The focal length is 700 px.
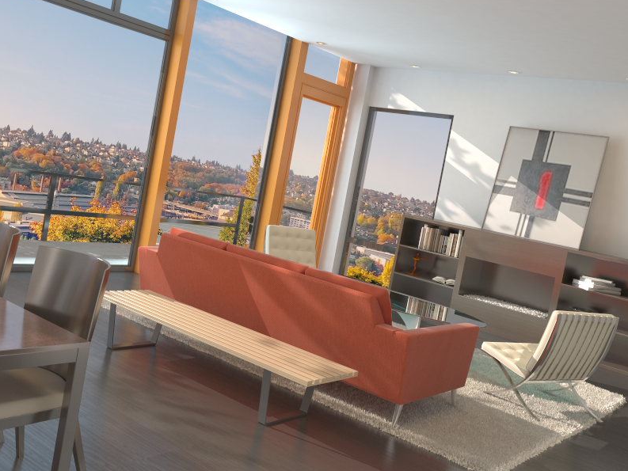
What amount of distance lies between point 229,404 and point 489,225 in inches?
205

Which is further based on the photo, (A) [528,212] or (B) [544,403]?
(A) [528,212]

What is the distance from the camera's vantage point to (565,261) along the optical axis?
7733 millimetres

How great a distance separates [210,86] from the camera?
836cm

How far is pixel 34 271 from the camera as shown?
9.84 feet

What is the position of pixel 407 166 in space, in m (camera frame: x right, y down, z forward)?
(1.32, -0.97, 9.87)

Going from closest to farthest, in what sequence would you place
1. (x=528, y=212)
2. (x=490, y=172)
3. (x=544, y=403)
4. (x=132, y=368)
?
(x=132, y=368)
(x=544, y=403)
(x=528, y=212)
(x=490, y=172)

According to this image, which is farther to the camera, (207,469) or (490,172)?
(490,172)

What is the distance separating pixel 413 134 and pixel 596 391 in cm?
468

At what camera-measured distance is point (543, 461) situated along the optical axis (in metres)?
4.34

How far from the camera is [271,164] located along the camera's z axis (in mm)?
9403

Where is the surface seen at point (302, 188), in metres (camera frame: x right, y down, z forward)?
(-0.17, -0.66, 9.95)

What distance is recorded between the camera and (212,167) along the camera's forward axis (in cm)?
866

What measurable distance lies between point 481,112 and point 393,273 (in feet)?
7.88

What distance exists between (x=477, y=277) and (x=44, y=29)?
5.42 meters

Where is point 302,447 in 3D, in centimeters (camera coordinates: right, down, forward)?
(-6, 115, 386)

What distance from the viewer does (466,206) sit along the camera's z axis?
921 cm

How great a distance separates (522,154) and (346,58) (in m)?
2.88

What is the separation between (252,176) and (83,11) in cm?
313

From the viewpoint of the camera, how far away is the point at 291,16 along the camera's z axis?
25.5 ft

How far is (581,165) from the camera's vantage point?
8.14m

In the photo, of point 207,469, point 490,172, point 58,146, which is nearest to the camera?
point 207,469

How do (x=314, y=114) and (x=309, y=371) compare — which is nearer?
(x=309, y=371)
